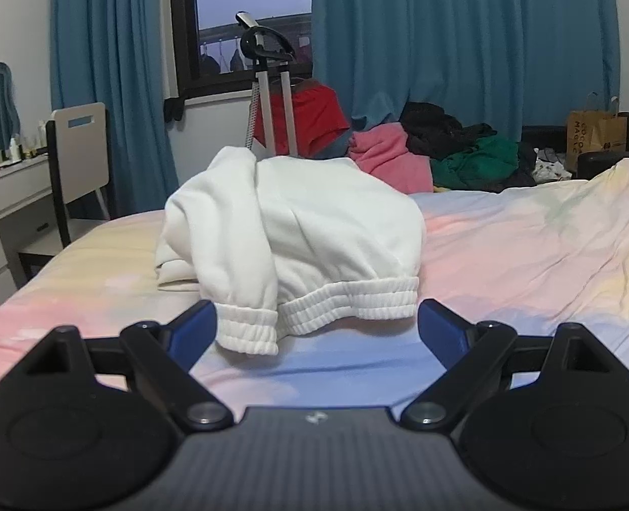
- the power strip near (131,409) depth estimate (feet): no power strip visible
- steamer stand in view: true
